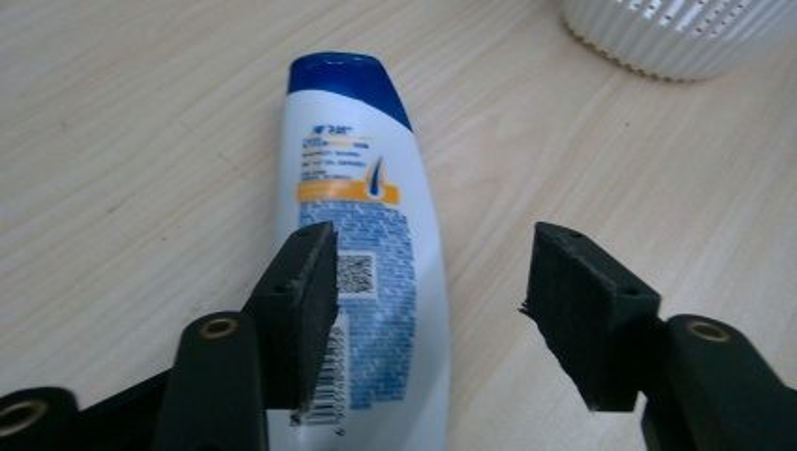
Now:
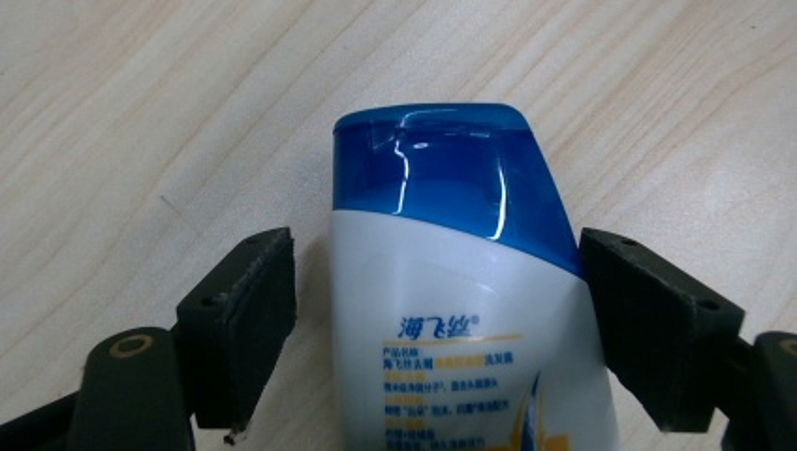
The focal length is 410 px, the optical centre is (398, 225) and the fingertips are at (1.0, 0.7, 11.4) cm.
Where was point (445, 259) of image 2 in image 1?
[336, 104]
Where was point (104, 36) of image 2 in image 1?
[161, 46]
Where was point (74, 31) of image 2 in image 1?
[144, 43]
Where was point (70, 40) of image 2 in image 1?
[141, 47]
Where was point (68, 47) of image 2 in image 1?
[139, 50]
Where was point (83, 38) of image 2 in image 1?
[149, 46]
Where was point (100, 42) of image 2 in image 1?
[158, 49]
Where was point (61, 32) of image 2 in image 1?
[136, 43]
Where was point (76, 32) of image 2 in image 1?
[145, 44]
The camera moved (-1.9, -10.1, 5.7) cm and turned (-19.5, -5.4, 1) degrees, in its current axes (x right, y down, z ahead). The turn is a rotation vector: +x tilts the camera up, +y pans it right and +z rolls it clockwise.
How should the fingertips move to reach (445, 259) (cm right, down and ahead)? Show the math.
Same point in image 1: (336, 104)
Lens distortion: small
With the camera's turn undone = (336, 104) rotated by (19.5, 5.4, -1) degrees = (364, -69)
Disparity in y = -69 − 259 = -328 px
Pixels from centre = -69 − 225 = -294 px
Depth = (focal length × move down − pixels from centre × move ahead) ÷ disparity = (410 × (-10.1) − (-294) × 5.7) ÷ (-328) = (-4141 − (-1675.8)) ÷ (-328) = -2465.2 ÷ (-328) = 7.5 cm
Right of the camera = (x − centre x) × depth ÷ focal length = (445 − 398) × 7.5 ÷ 410 = 0.9 cm
Down from the camera = (y − centre y) × depth ÷ focal length = (259 − 225) × 7.5 ÷ 410 = 0.6 cm
From the fingertips = (right, down, depth) − fingertips = (0.9, 0.6, 7.5) − (1.0, 0.7, 11.4) = (-0.1, -0.1, -3.9) cm
Between the fingers? maybe
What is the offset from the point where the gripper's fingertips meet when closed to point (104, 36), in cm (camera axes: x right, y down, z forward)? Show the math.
Same point in image 1: (161, 46)
Lens distortion: small
With the camera's turn undone = (161, 46) rotated by (19.5, 5.4, -1) degrees = (156, -135)
Disparity in y = -135 − 36 = -171 px
Pixels from centre = -135 − 225 = -360 px
Depth = (focal length × move down − pixels from centre × move ahead) ÷ disparity = (410 × (-10.1) − (-360) × 5.7) ÷ (-171) = (-4141 − (-2052)) ÷ (-171) = -2089 ÷ (-171) = 12.2 cm
Right of the camera ≈ -8.9 cm
Down from the camera ≈ -5.7 cm
From the fingertips = (right, down, depth) − fingertips = (-8.9, -5.7, 12.2) − (1.0, 0.7, 11.4) = (-9.9, -6.4, 0.8) cm
Between the fingers? no
